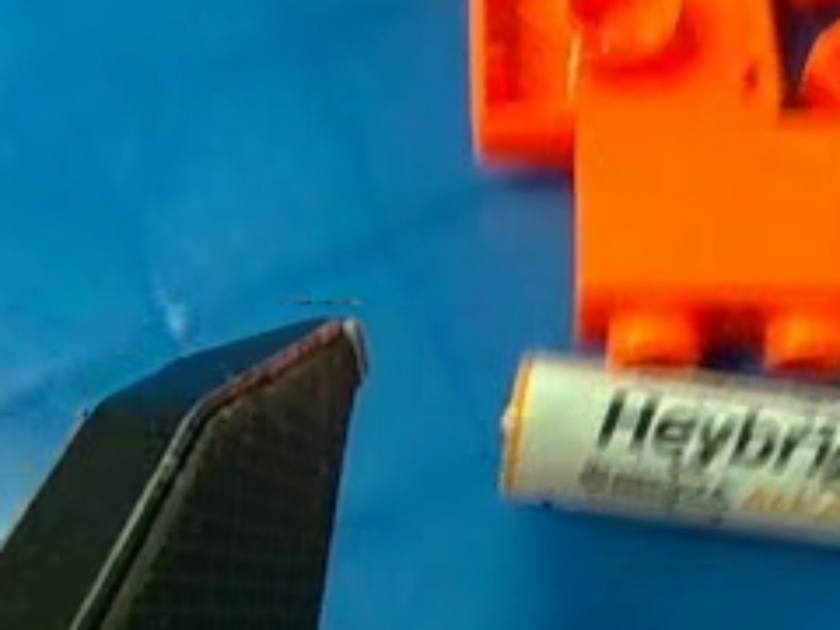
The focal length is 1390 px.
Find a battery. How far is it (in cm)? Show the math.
Pixel: (743, 456)
Edge pixels: (753, 530), (774, 381)
Span in the image = √((774 − 753)² + (530 − 381)²) = 150 px
Actual span ≈ 1.4 cm
Distance from the camera = focal length × actual span / span in the image = 1390 × 1.4 / 150 = 13.0 cm
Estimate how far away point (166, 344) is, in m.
0.139
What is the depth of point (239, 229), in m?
0.145
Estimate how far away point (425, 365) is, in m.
0.139
